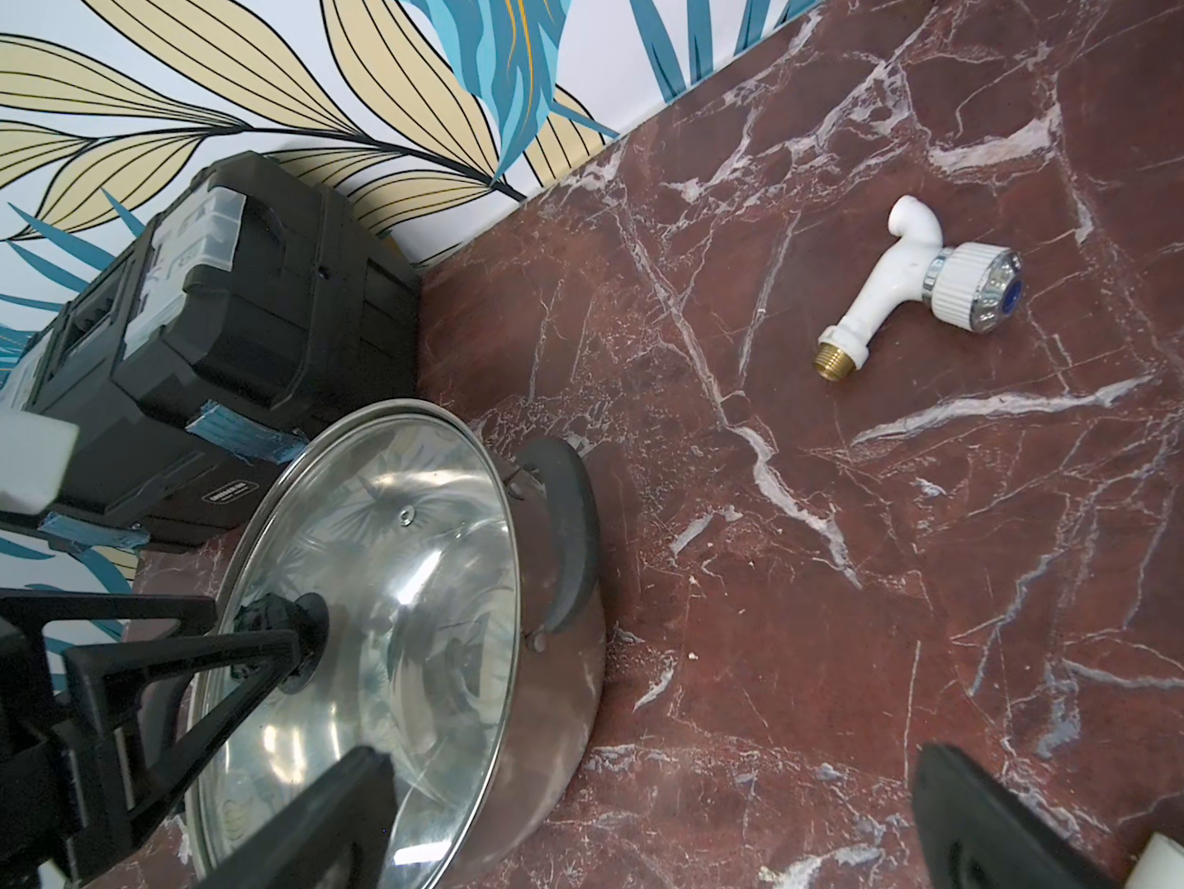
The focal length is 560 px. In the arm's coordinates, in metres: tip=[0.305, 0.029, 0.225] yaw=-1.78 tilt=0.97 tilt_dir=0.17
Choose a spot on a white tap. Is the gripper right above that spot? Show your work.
White tap: pixel (909, 285)
Spot straight below the gripper: (862, 740)
Offset right in the image ≈ 0.059 m
Offset up in the image ≈ 0.208 m
Image right, in the arm's axes = (cos(yaw), sin(yaw)) = (cos(-1.78), sin(-1.78)) = (-0.208, -0.978)
Image up, in the arm's axes = (-sin(yaw), cos(yaw)) = (0.978, -0.208)
Move = offset right × image right + offset up × image up = 0.059 × (-0.208, -0.978) + 0.208 × (0.978, -0.208) = (0.191, -0.101) m
Goal = tip + move = (0.305, 0.029) + (0.191, -0.101) = (0.496, -0.072) m
Distance to move = √(0.191² + (-0.101)²) = 0.216 m
Lined up (within 0.02 m)? 0.216 ≥ 0.02, so no
